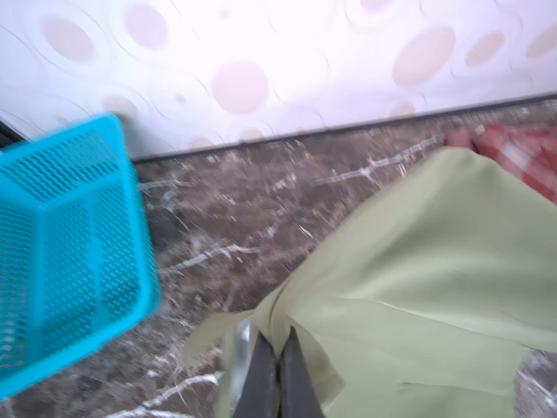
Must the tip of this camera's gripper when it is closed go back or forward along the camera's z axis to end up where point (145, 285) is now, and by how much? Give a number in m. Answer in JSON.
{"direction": "forward", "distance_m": 0.177}

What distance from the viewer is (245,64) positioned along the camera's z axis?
39.3 centimetres

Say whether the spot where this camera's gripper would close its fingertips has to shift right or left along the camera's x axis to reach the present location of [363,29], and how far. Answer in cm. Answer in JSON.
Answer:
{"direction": "right", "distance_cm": 13.7}

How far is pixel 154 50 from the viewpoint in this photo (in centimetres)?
35.6

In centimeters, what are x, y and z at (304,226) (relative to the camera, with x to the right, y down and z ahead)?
(4.5, 2.8, 40.4)

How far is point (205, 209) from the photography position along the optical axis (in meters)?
0.432

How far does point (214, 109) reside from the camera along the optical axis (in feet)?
1.494

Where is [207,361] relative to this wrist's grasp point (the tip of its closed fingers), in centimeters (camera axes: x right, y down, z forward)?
(-9.7, 14.8, 23.2)

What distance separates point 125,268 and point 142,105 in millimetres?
272

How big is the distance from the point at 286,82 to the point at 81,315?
1.631 ft

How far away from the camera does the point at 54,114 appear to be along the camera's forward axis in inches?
16.34

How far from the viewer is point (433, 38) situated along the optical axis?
1.308 ft

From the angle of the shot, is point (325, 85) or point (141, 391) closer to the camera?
point (141, 391)

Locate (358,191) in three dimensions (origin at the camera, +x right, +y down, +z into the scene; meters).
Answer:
(0.145, -0.029, 0.426)

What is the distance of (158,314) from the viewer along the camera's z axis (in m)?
0.358

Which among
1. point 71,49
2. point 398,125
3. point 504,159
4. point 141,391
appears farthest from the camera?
point 398,125

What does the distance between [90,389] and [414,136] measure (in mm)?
664

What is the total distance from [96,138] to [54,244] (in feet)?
0.639

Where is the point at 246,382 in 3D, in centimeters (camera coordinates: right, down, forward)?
(-0.9, 4.7, 6.7)

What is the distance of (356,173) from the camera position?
443mm

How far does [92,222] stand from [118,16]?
12.59 inches

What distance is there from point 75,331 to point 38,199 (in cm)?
25.8

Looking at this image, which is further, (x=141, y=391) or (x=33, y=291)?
(x=33, y=291)

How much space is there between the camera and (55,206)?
1.489 feet

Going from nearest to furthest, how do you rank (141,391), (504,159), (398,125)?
(141,391) → (504,159) → (398,125)

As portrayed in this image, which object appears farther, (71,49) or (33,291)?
(33,291)

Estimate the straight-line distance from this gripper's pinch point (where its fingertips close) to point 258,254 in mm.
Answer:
296
